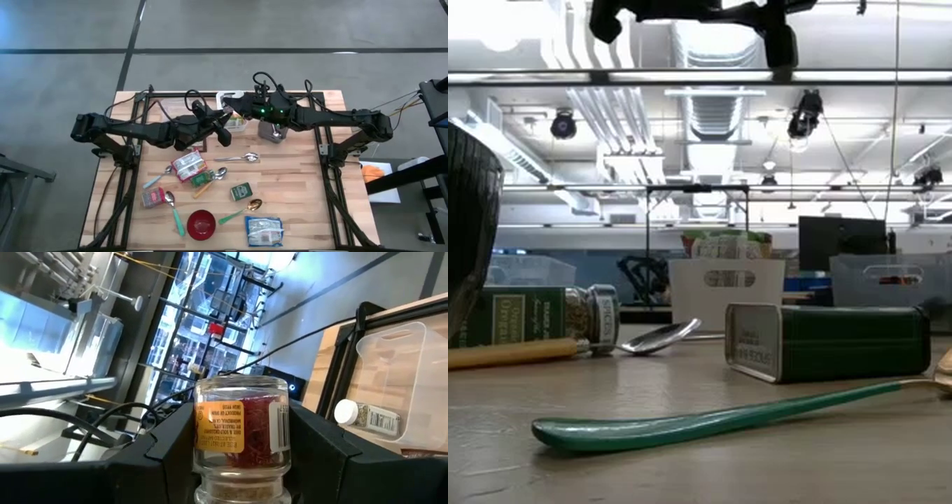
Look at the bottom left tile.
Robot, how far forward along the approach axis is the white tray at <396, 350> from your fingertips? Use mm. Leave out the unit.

317

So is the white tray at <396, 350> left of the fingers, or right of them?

right

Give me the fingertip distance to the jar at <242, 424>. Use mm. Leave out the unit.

27

